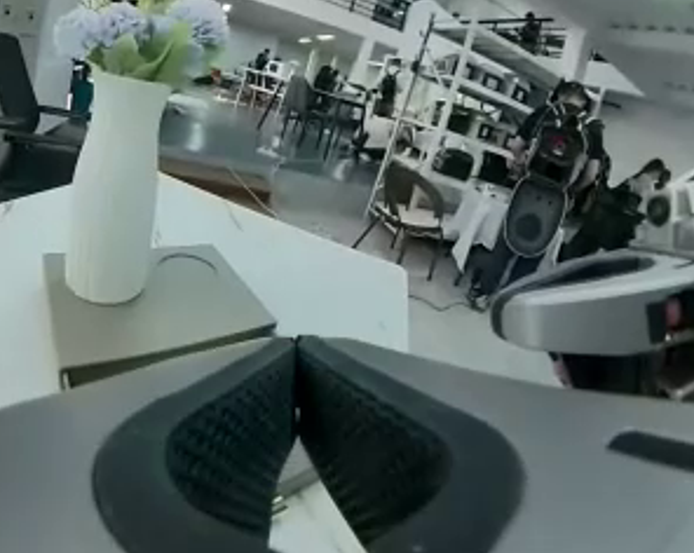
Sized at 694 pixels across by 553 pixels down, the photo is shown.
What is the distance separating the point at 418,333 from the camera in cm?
205.6

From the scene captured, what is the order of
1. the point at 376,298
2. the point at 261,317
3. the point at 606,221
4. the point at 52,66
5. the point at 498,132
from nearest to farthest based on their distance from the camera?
the point at 261,317, the point at 376,298, the point at 52,66, the point at 606,221, the point at 498,132

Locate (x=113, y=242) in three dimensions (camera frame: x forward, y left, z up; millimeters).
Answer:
(315, 235, 24)

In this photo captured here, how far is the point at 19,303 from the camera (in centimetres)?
32.4

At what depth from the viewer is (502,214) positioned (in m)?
2.485

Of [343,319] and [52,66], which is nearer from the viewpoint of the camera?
[343,319]

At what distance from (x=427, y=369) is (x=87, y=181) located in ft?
1.105

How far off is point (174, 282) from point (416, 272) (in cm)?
238.8

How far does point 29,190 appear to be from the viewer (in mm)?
992

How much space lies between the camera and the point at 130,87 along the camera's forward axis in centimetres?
24.4

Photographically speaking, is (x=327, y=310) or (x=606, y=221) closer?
(x=327, y=310)

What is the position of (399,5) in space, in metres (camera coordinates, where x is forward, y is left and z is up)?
(3.955, -0.862, 3.664)

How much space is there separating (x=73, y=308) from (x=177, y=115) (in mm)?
3883

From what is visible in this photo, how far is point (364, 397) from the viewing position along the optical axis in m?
0.098

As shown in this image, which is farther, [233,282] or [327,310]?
[327,310]

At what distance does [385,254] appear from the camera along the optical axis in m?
2.758

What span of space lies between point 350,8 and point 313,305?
189.08 inches

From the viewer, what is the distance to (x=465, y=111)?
9.383 ft

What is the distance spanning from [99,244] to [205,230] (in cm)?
34.0

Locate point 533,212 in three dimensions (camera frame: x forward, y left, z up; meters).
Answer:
(2.109, -1.172, 0.352)

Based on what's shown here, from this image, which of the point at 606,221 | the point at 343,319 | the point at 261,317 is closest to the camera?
the point at 261,317

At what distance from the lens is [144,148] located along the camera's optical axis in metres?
0.294

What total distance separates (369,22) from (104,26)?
16.335 ft
